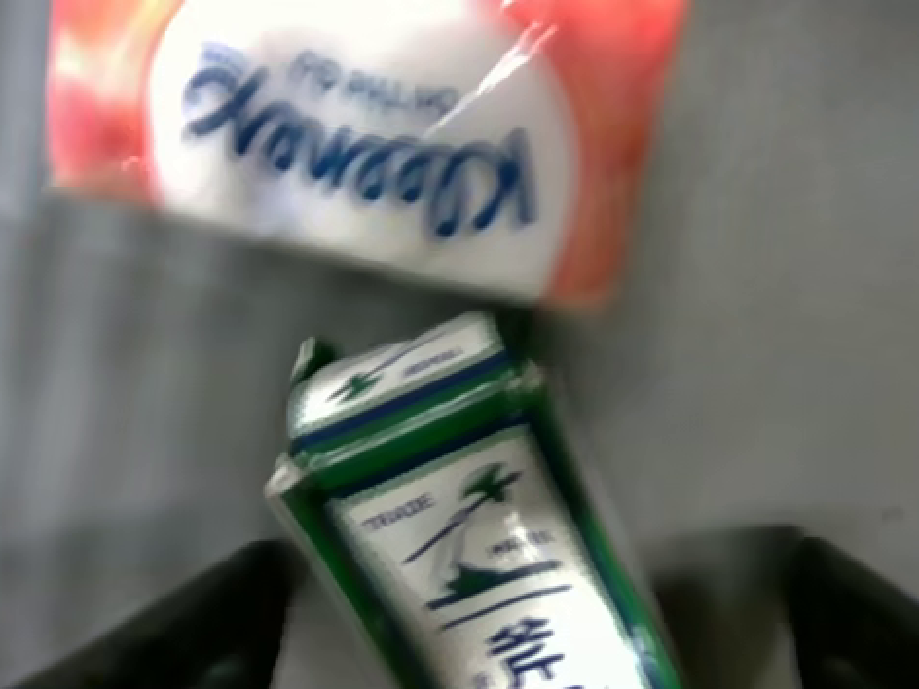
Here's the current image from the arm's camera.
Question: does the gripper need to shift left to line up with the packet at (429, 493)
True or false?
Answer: True.

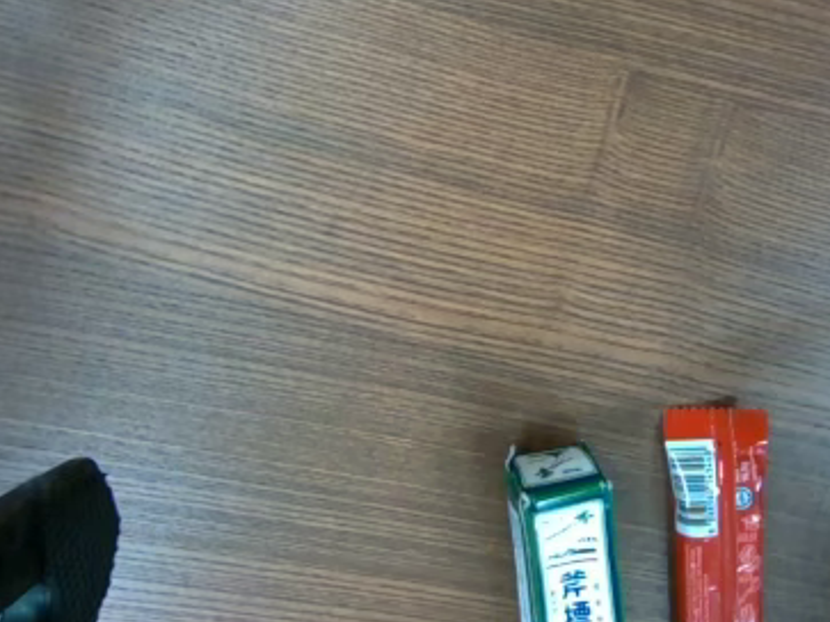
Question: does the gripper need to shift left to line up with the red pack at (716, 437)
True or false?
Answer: False.

